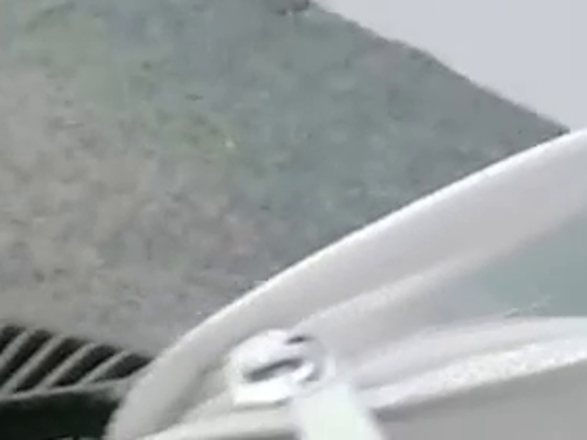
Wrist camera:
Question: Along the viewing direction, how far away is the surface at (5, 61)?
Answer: about 487mm

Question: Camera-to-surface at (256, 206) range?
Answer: about 424mm

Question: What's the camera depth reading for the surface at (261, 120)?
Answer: about 470mm

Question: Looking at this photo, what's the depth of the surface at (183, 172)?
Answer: about 436mm

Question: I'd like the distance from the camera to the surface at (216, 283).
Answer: about 387mm

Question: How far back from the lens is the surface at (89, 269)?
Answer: about 391mm

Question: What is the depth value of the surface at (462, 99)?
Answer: about 499mm

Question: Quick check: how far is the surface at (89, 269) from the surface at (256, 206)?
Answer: about 78mm

